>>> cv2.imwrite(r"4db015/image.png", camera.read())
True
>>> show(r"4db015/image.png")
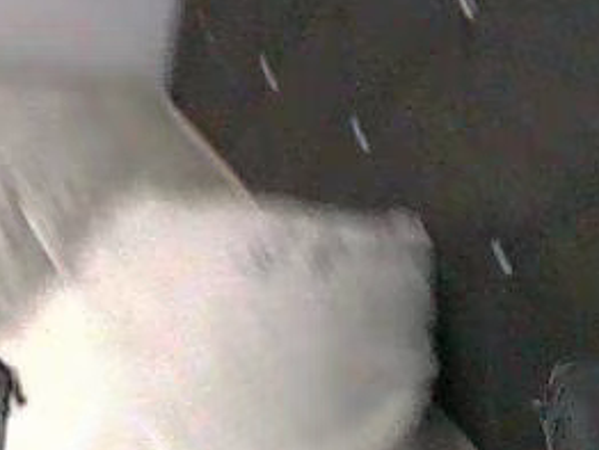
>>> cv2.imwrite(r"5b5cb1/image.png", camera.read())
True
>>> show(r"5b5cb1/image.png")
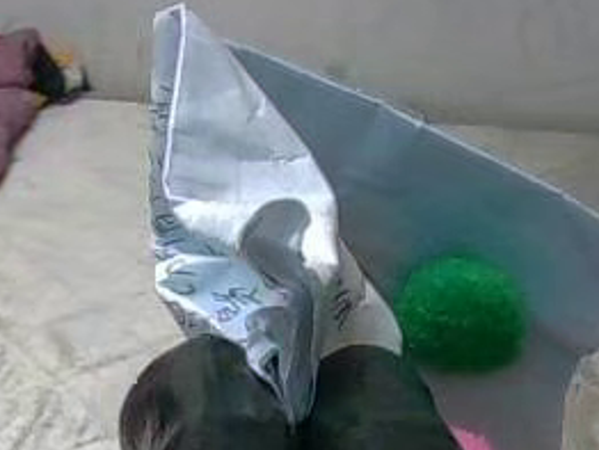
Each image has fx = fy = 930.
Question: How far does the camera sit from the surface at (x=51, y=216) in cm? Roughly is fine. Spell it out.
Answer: one hundred seven centimetres

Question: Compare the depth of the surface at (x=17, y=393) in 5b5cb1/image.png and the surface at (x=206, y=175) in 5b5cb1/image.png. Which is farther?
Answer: the surface at (x=17, y=393) in 5b5cb1/image.png

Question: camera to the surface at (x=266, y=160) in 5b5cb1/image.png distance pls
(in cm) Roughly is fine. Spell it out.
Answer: ten centimetres

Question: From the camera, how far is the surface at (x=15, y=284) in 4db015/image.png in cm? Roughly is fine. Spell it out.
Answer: eighty-eight centimetres

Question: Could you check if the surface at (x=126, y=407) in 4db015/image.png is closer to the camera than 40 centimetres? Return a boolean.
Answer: false

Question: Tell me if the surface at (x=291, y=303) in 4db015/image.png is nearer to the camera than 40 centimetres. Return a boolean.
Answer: false

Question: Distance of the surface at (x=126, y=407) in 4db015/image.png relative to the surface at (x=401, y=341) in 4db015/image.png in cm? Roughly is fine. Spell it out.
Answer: twenty-two centimetres

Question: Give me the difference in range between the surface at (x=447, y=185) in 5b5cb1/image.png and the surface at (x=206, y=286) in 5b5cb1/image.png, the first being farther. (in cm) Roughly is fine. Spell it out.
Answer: four centimetres

